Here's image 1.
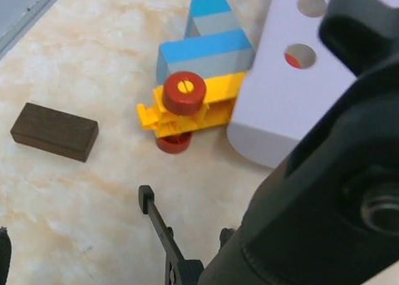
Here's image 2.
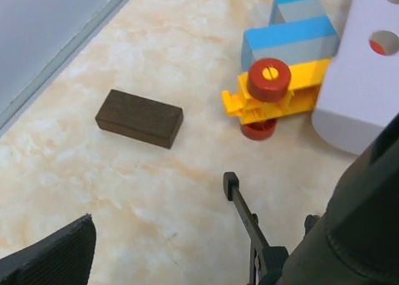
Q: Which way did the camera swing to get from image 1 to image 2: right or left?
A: Left
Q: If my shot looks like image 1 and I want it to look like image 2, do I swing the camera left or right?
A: Left
